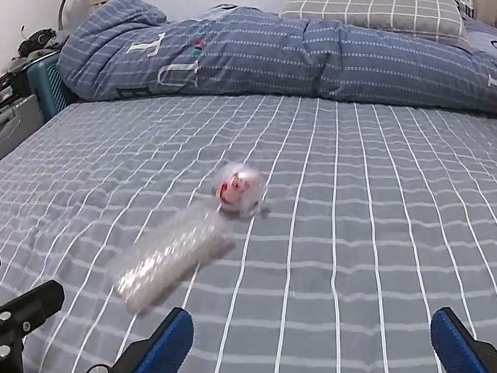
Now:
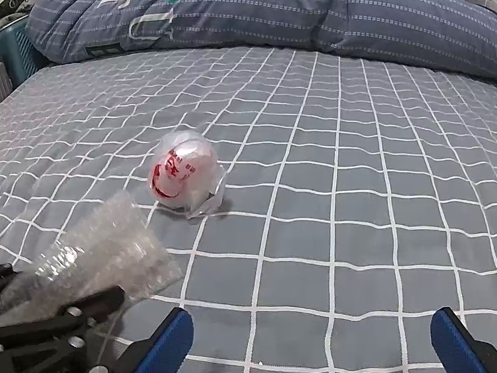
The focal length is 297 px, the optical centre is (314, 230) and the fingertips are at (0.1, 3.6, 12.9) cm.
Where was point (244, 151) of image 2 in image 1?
[272, 178]
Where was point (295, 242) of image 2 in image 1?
[311, 233]
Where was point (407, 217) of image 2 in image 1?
[383, 220]
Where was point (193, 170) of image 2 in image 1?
[248, 186]
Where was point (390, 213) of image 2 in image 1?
[371, 215]
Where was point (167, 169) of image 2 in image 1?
[232, 185]
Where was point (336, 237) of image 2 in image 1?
[336, 230]
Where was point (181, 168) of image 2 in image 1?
[241, 184]
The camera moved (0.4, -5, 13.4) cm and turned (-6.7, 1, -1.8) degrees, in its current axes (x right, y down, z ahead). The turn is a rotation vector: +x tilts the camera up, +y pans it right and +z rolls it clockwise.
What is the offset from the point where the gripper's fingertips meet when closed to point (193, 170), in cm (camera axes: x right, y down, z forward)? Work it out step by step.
Match in image 1: (248, 186)
Lens distortion: too large to triangulate
Depth ~ 19.1 cm
Right of the camera ~ -8.4 cm
Down from the camera ~ -4.2 cm
From the fingertips = (right, down, depth) - fingertips = (-8.4, -4.2, 19.1) - (0.1, 3.6, 12.9) = (-8.5, -7.8, 6.2) cm
If I closed now, would that point be between the fingertips? no
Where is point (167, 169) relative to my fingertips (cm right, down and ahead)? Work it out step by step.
Match in image 1: (232, 185)
Lens distortion: too large to triangulate
Depth ~ 18.3 cm
Right of the camera ~ -10.1 cm
Down from the camera ~ -4.2 cm
From the fingertips = (right, down, depth) - fingertips = (-10.1, -4.2, 18.3) - (0.1, 3.6, 12.9) = (-10.2, -7.8, 5.4) cm
If I closed now, would that point be between the fingertips? no
